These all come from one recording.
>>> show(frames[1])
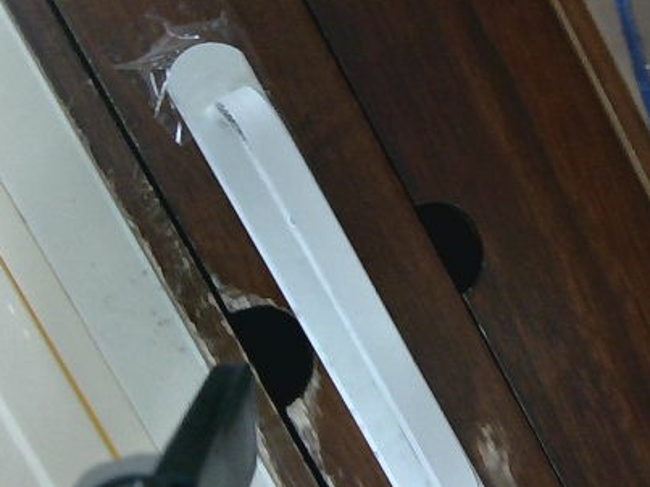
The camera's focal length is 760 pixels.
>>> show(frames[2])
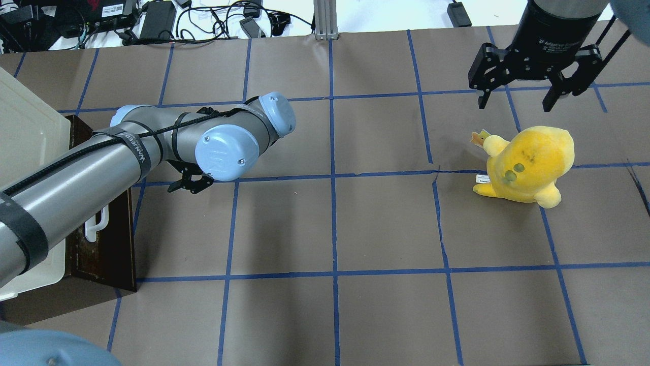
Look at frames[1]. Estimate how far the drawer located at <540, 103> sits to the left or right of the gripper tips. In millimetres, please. right: 33 millimeters
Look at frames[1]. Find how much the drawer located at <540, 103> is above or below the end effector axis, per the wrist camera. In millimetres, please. up: 37 millimeters
